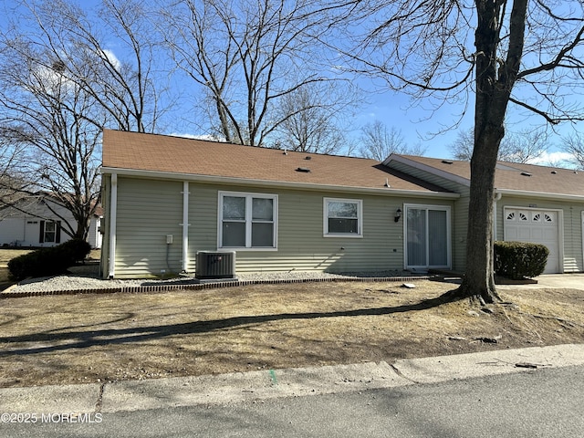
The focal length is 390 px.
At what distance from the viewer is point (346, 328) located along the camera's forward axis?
5477 millimetres

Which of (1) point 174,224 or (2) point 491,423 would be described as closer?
(2) point 491,423

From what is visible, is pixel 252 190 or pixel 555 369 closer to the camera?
pixel 555 369

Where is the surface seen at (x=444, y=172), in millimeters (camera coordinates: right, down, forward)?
(5262, -1618, 13453)

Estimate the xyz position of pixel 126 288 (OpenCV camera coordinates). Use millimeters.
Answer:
(-3440, 1450, 8117)

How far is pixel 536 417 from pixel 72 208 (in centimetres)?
2070

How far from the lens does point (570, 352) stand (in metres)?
4.87

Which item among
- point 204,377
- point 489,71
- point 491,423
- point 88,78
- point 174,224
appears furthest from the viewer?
point 88,78

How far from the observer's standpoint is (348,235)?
11.8 meters

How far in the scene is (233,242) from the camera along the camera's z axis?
10.6 m

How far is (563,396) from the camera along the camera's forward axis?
3486mm

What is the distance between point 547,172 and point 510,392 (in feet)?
56.6

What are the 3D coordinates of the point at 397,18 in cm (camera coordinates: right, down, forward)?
(192, -365, 712)

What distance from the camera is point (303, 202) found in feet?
37.0

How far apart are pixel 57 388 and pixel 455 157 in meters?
38.8

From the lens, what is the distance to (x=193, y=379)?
366 centimetres

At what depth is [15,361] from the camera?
3959 mm

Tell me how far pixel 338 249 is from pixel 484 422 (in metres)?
8.76

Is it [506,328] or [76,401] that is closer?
[76,401]

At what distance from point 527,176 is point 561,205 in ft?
7.85

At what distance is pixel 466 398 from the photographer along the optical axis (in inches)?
134

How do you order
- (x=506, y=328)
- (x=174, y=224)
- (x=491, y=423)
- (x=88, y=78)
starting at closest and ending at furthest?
1. (x=491, y=423)
2. (x=506, y=328)
3. (x=174, y=224)
4. (x=88, y=78)

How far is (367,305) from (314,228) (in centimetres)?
460
